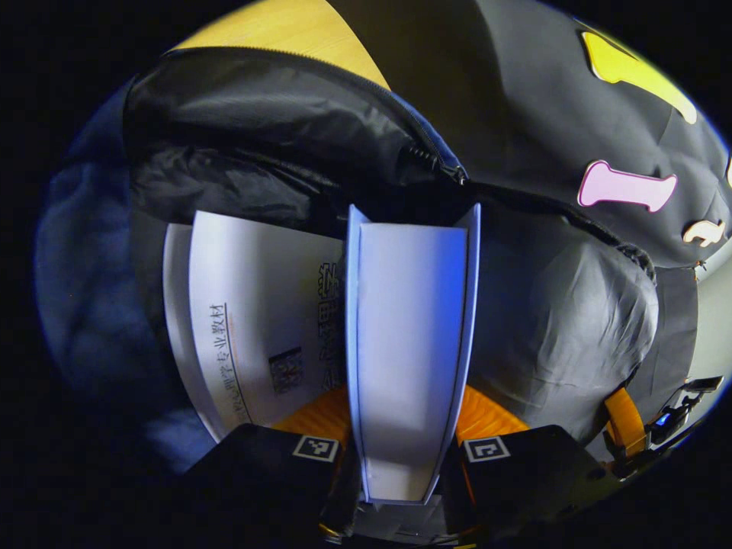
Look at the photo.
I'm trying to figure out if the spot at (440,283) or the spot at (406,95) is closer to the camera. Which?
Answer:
The spot at (440,283).
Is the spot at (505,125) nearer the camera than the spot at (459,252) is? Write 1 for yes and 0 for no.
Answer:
0
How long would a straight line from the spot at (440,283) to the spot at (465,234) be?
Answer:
2 centimeters.
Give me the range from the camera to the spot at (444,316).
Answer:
7 centimeters.
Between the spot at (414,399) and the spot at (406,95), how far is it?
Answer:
44 centimeters.
